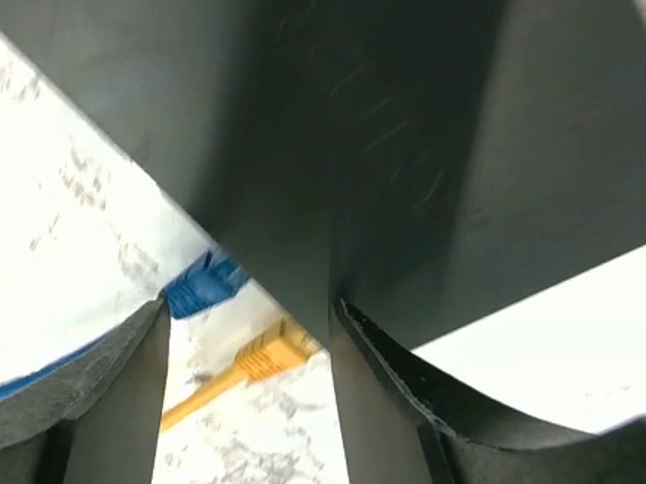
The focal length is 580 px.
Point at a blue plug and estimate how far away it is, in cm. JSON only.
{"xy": [204, 281], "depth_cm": 16.2}
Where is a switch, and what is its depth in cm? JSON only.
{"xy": [450, 70], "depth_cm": 11.3}
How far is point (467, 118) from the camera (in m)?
0.12
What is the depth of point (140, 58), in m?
0.12
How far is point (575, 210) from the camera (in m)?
0.13
